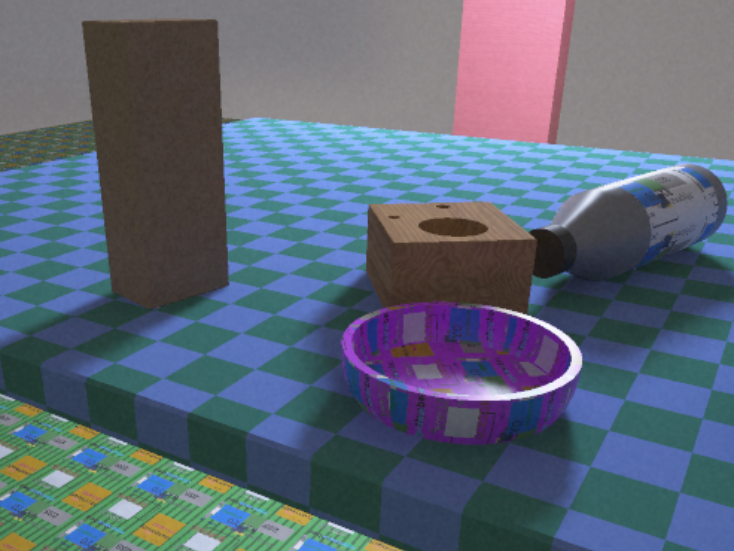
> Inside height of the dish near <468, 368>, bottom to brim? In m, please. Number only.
0.020
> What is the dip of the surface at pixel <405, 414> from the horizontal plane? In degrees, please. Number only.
79
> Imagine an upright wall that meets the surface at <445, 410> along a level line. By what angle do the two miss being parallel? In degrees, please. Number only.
3
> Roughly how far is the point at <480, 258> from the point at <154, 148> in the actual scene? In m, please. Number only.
0.189
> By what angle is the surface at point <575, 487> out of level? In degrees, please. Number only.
0
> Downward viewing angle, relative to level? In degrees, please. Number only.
19
